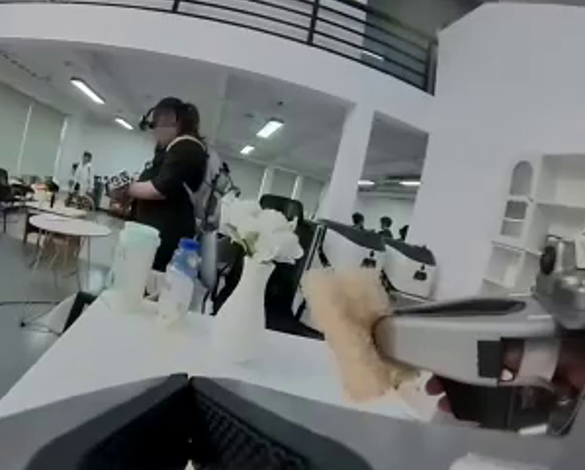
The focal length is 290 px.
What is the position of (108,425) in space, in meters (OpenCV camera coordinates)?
(-0.043, 0.051, 0.058)

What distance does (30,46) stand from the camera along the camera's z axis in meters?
2.305

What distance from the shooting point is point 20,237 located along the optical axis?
2724 mm

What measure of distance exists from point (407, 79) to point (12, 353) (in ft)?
15.584

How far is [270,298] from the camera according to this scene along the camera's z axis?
2333 millimetres

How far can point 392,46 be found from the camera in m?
3.501

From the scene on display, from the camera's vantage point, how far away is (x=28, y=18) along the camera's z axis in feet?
6.715

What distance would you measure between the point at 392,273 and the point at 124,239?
8.255 ft

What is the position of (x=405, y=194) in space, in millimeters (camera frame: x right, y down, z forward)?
(2052, -702, 5517)

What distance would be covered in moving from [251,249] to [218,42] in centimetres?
316.1

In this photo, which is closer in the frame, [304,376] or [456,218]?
[304,376]

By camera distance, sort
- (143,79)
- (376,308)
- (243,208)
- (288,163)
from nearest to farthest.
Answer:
(376,308) < (243,208) < (143,79) < (288,163)

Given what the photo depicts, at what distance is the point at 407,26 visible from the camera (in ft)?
11.377

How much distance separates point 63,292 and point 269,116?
147.68 inches

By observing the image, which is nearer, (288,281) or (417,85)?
(288,281)

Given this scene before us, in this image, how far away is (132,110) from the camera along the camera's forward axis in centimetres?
435.0

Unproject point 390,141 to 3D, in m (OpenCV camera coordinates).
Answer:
(1.447, -1.309, 4.355)

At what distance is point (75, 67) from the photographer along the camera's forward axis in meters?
3.297

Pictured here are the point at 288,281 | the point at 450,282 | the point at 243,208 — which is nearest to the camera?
the point at 243,208

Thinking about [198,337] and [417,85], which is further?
[417,85]

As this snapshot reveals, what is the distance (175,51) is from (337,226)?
2418 mm

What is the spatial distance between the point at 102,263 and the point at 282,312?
217.4cm

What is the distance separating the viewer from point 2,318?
50.25 inches
